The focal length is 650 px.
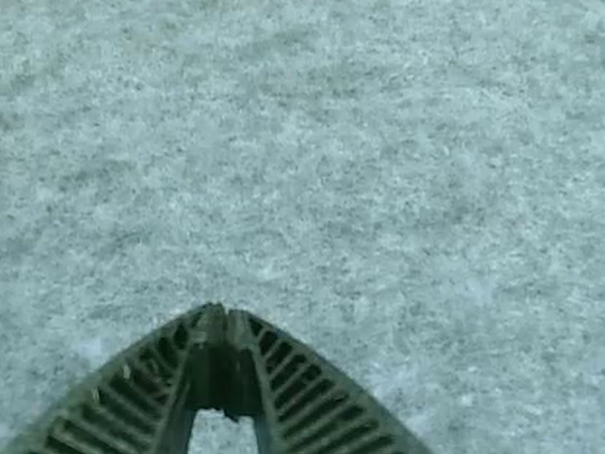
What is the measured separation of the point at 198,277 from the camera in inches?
6.58

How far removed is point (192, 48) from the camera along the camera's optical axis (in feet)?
0.631

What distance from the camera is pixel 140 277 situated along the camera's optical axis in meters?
0.166

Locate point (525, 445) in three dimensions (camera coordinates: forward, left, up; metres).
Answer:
(0.159, -0.052, -0.051)

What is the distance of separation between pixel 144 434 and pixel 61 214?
9.3 centimetres

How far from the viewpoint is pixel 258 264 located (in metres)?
0.169

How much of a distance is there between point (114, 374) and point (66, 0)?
139mm

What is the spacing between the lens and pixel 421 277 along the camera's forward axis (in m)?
0.172

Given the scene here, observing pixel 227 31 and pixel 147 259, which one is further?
pixel 227 31

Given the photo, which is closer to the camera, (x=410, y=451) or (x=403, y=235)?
(x=410, y=451)

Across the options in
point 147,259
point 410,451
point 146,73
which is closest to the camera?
point 410,451

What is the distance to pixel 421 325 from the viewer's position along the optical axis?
167 millimetres

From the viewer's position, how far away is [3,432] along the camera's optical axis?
151 millimetres

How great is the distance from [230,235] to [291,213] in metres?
0.017

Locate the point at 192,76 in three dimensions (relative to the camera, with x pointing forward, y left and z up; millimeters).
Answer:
(189, 32, 44)

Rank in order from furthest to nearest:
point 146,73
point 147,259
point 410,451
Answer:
point 146,73
point 147,259
point 410,451

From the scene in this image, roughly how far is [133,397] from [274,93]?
11.1 centimetres

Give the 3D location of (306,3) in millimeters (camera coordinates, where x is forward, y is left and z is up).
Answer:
(201, -1, 69)

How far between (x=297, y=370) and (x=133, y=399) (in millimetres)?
26

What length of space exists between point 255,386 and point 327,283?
66 mm

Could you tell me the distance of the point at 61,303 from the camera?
162mm

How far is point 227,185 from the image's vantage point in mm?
177

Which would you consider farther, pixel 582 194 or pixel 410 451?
pixel 582 194
